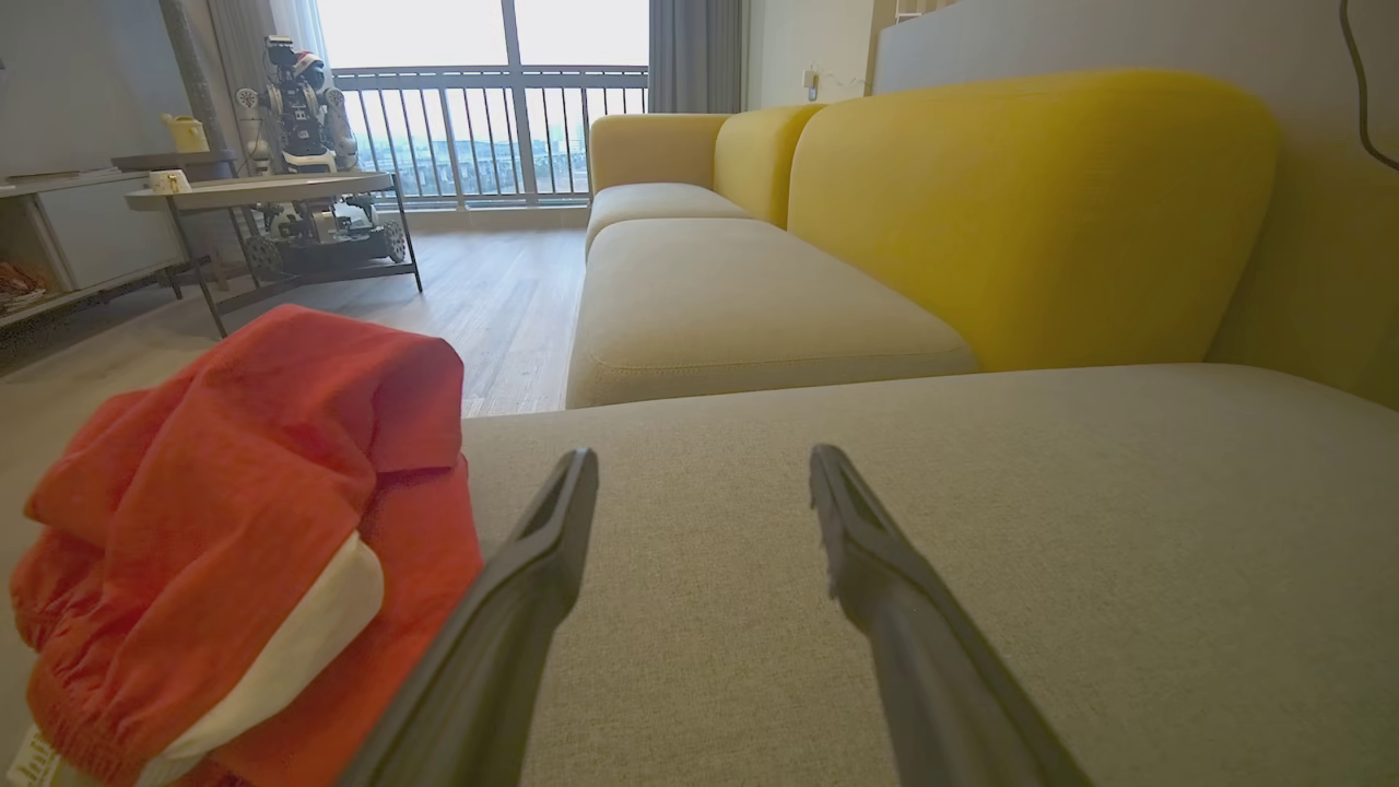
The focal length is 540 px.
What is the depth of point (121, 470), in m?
0.195
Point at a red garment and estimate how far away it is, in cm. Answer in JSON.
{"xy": [225, 471], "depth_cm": 18.8}
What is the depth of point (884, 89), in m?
1.551
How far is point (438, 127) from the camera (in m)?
3.006
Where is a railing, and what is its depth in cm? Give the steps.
Location: (439, 118)
Endpoints: (491, 67), (492, 202)
Apparent size = sqrt((492 - 491)^2 + (202 - 67)^2) = 135 px
True size: about 73.2 cm
Depth = focal length * true size / apparent size = 540 * 73.2 / 135 = 292.8 cm
